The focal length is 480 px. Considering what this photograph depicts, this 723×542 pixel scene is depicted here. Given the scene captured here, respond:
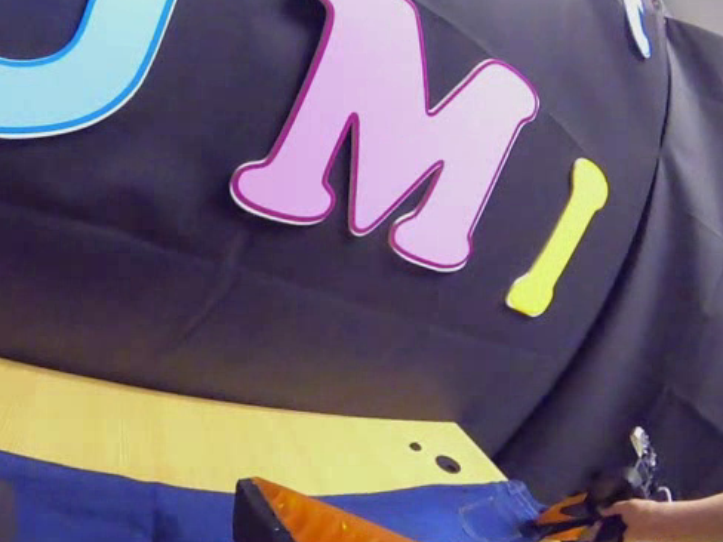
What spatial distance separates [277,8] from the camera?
0.380 meters

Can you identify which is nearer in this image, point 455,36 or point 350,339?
point 455,36

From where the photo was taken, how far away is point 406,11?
44.6 cm

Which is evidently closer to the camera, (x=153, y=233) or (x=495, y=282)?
(x=153, y=233)

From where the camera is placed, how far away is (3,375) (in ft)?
1.354

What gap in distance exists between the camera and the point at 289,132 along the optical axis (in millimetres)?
440

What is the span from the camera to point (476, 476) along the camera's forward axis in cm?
76.7

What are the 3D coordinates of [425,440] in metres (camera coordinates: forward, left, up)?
(0.806, -0.142, -0.328)

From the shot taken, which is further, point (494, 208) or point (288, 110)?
point (494, 208)

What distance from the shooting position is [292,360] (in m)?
0.606

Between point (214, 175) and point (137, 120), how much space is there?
96 millimetres

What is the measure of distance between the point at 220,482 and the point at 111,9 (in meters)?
0.554

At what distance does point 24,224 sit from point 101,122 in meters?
0.136

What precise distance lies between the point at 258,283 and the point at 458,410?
0.555 meters

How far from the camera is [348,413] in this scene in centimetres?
72.7

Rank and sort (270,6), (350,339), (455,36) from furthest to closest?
1. (350,339)
2. (455,36)
3. (270,6)

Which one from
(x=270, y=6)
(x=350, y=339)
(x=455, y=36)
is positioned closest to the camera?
(x=270, y=6)

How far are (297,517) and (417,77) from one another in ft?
1.591

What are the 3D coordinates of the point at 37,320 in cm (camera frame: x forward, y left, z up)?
(41.4, 33.9, -6.4)

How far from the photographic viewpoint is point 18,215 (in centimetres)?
34.5

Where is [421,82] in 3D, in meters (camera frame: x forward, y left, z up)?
(0.490, -0.086, 0.225)

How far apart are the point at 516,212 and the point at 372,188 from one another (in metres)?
0.261

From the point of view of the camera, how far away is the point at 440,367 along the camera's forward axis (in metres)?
0.762
